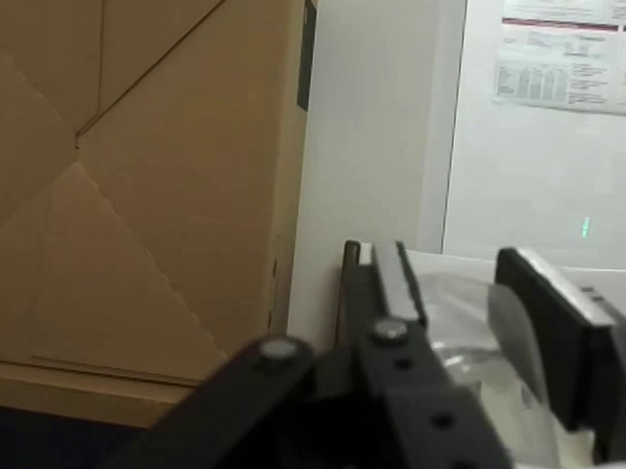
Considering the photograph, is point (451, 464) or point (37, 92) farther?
point (37, 92)

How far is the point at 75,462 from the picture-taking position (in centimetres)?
100.5

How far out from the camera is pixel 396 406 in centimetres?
10.0

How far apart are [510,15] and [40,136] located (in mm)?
1227

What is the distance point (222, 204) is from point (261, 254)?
83mm

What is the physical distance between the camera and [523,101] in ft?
6.031

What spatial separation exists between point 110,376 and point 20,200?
0.271m

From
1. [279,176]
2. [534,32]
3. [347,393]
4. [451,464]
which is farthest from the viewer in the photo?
[534,32]

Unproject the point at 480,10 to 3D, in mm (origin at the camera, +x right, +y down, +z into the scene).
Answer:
(407, -545, 1842)

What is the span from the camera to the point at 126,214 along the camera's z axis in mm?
1028

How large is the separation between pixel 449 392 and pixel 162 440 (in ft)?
0.126

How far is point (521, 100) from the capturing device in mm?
1839

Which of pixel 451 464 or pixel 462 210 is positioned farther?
pixel 462 210

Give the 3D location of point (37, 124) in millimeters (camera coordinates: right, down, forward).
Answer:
(-377, -151, 1043)

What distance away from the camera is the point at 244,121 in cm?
99.6

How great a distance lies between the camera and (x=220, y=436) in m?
0.101

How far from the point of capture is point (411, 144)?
3.914 ft

